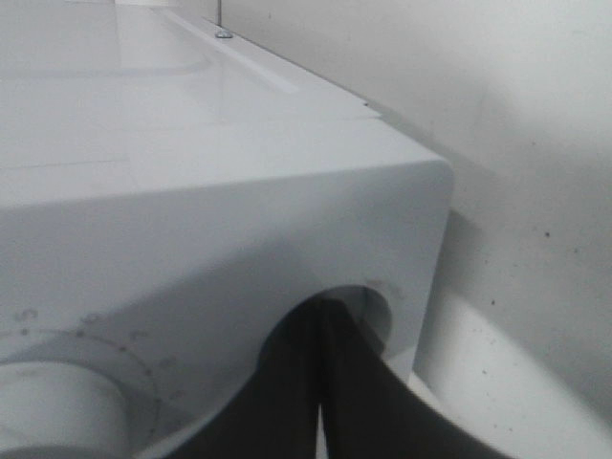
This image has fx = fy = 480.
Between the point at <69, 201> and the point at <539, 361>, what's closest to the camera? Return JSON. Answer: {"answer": "point at <69, 201>"}
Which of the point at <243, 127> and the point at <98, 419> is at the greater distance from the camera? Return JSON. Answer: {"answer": "point at <243, 127>"}
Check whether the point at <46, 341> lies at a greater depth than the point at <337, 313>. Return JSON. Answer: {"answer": false}
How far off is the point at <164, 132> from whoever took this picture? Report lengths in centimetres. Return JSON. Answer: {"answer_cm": 10}
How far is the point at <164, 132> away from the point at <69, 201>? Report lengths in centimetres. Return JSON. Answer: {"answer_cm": 3}
